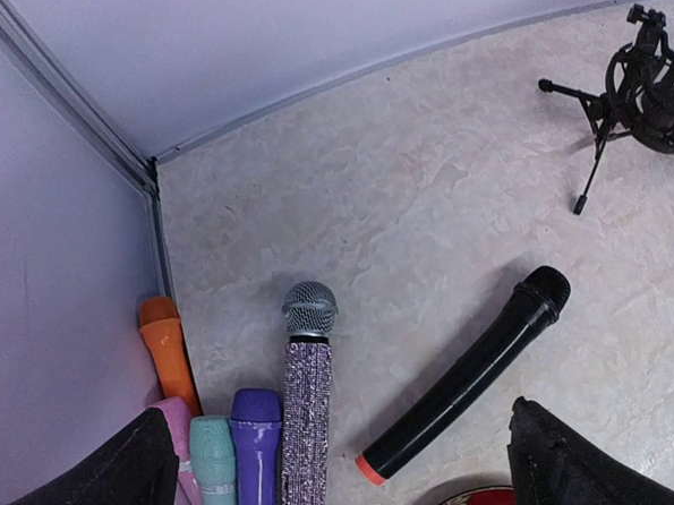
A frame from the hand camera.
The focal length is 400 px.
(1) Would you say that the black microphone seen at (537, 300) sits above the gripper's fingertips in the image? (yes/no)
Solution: Yes.
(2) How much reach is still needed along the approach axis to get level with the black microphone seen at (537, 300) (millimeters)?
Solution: I'd say 186 mm.
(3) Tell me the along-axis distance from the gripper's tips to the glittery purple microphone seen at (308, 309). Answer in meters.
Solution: That'd be 0.213 m.
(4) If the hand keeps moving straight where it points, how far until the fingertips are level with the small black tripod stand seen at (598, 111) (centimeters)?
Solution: Still 30.7 cm.
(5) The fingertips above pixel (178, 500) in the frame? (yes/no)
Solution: Yes.
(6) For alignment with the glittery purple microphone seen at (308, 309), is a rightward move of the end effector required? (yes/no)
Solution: No.
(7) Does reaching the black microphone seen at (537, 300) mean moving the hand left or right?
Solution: It's right for the black microphone seen at (537, 300).
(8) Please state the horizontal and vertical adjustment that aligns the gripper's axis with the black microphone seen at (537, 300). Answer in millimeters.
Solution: The sideways and vertical offset from the gripper's axis to the black microphone seen at (537, 300) is 168 mm to the right and 97 mm down.
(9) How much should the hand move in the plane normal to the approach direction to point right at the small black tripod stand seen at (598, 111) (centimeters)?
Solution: To line the gripper up with the small black tripod stand seen at (598, 111) in its own frame, it should move 27.9 cm to the right and 5.1 cm up.
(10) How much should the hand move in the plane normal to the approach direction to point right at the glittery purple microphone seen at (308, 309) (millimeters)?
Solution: Go 24 mm to the left and 119 mm down.
